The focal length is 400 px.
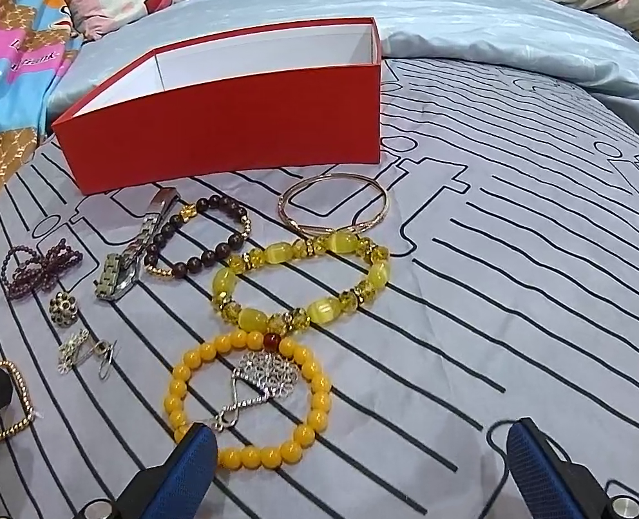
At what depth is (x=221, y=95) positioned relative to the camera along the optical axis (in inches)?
8.58

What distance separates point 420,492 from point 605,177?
248 millimetres

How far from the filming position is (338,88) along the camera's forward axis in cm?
21.3

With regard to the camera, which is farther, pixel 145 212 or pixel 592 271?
pixel 145 212

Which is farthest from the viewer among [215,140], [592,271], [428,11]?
[428,11]

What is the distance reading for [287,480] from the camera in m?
0.12

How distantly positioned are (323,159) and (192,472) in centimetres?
19.9

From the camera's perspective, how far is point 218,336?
16.4 centimetres

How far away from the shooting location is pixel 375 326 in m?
0.16

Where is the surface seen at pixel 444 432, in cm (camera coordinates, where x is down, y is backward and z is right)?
(6.0, -12.6, 4.3)

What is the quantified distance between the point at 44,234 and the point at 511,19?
0.70 meters

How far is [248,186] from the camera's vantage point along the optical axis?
0.24m

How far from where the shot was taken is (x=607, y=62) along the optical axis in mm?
377

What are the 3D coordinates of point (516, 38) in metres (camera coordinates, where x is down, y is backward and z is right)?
(-0.299, -0.417, 0.240)

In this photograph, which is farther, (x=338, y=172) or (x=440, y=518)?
(x=338, y=172)

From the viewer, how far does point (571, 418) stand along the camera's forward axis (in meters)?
0.12

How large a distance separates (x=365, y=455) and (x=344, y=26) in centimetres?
36.2

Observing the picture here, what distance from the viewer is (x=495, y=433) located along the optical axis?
123 millimetres

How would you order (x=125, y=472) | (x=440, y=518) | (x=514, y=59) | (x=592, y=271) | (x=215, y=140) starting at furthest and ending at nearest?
(x=514, y=59), (x=215, y=140), (x=592, y=271), (x=125, y=472), (x=440, y=518)

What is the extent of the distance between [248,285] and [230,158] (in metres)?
0.10

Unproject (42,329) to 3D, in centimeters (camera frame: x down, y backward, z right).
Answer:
(3.2, -18.4, -15.8)

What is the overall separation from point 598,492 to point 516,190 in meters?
0.19

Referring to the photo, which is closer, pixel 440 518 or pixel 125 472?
pixel 440 518
